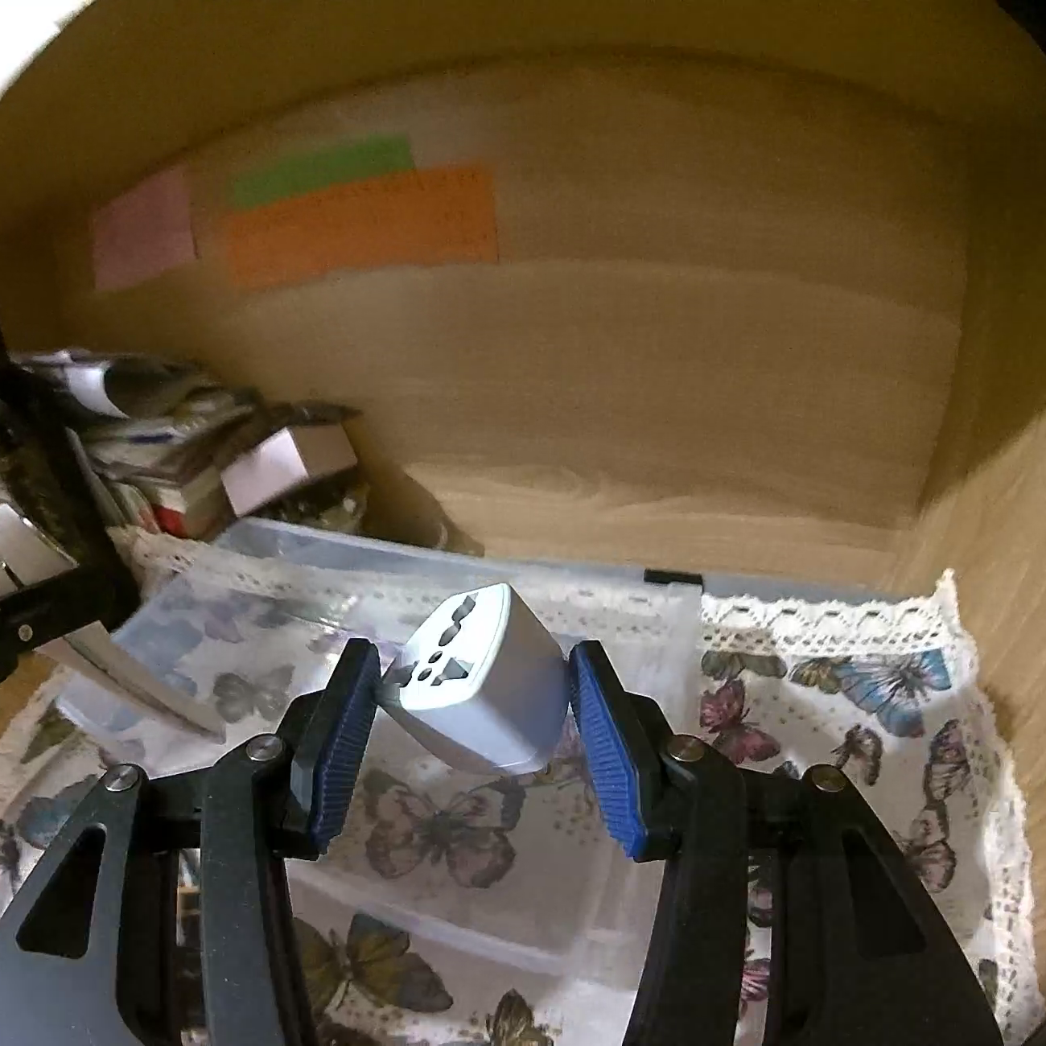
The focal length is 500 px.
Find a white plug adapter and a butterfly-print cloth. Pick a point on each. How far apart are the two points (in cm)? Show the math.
White plug adapter: at (476, 684), depth: about 9.2 cm
Butterfly-print cloth: at (467, 909), depth: about 16.0 cm
Offset across the image: about 12.4 cm
Depth offset = 16.0 - 9.2 = 6.8 cm
Distance = sqrt(offset across the image^2 + depth offset^2) = sqrt(12.4^2 + 6.8^2) = 14.1 cm
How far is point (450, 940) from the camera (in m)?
0.149
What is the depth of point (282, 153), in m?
0.244
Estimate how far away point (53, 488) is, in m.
0.250
